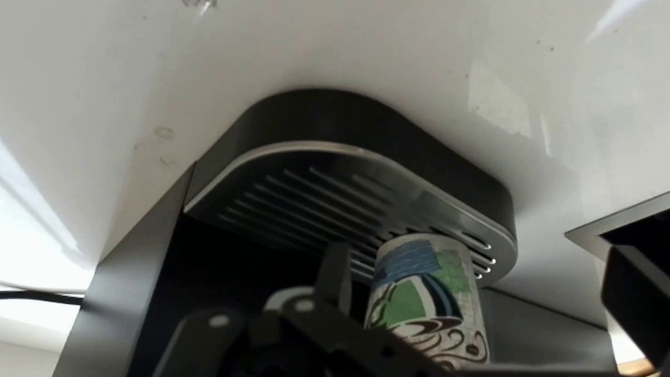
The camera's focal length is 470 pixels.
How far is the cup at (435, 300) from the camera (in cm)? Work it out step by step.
Actual size: about 6.4 cm
Edges: (366, 313), (479, 293)
Size in pixels = sqrt((479 - 366)^2 + (313 - 293)^2) = 115 px
Distance from the camera = focal length * actual size / size in pixels = 470 * 6.4 / 115 = 26.2 cm
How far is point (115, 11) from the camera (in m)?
0.206
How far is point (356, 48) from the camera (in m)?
0.218
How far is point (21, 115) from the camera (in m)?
0.264
